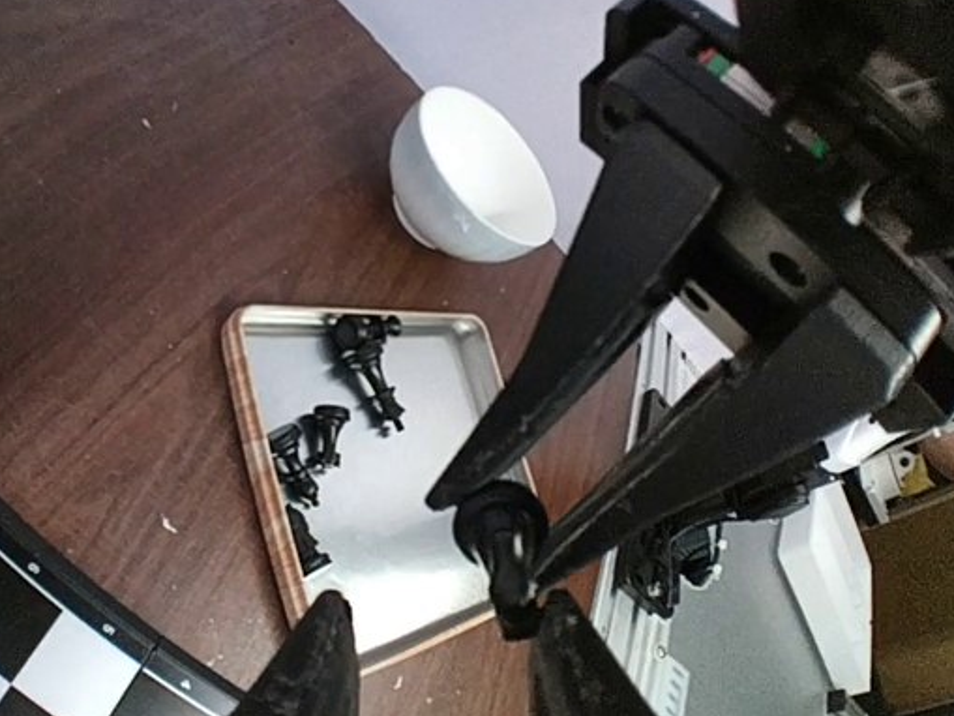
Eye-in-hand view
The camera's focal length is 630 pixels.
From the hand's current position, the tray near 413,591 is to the left.
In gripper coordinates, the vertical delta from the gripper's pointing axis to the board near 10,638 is 0.07 metres down.
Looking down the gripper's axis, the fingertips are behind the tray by 0.13 metres.
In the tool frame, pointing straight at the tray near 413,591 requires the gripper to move down.
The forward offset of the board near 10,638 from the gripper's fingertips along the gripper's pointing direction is 0.02 metres.
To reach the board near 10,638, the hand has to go left.
